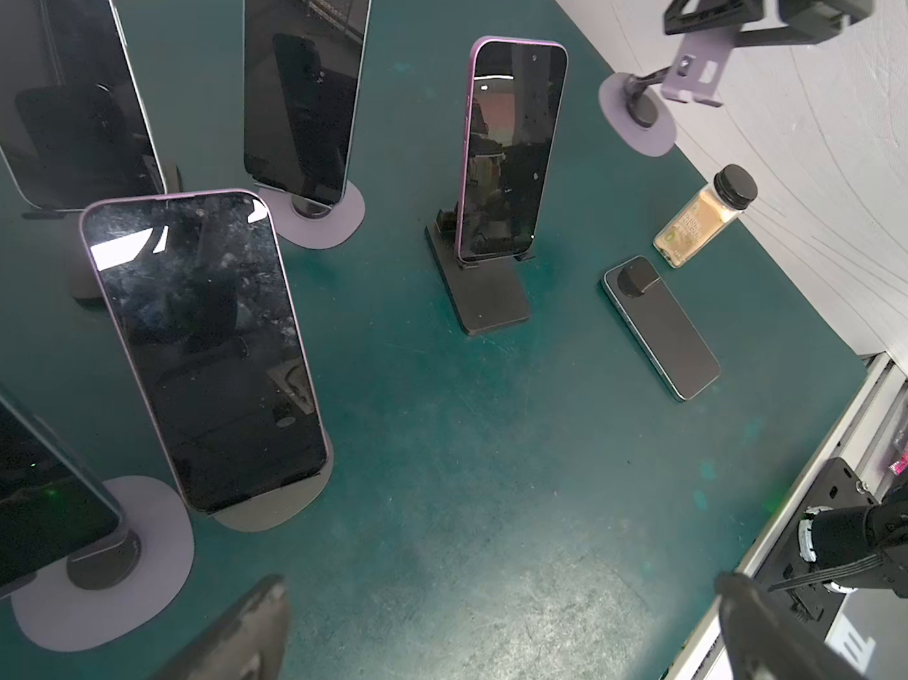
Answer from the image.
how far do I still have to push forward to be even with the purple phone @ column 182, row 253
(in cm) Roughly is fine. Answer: ~13 cm.
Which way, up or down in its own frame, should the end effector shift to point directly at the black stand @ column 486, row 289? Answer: Down.
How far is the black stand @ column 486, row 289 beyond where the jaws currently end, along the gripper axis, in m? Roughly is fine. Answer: ~0.33 m.
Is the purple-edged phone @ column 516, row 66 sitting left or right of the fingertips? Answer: Right.
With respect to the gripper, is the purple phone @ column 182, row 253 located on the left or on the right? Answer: Left.
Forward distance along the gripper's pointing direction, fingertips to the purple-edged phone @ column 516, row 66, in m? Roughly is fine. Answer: ~0.27 m.
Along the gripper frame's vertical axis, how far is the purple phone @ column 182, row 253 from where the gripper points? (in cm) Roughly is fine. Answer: Up: 4 cm.
